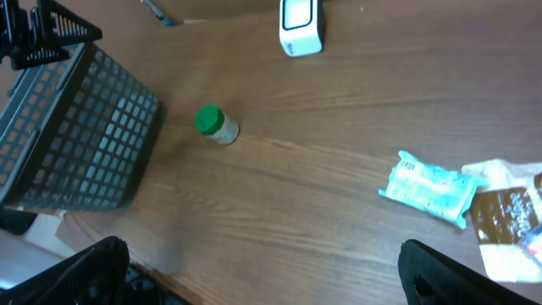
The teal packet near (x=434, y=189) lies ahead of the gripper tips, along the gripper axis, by 0.265 m.
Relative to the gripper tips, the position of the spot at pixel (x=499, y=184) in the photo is higher.
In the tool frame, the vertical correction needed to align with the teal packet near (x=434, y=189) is 0.142 m down.
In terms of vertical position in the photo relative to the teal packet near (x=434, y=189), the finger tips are further down.
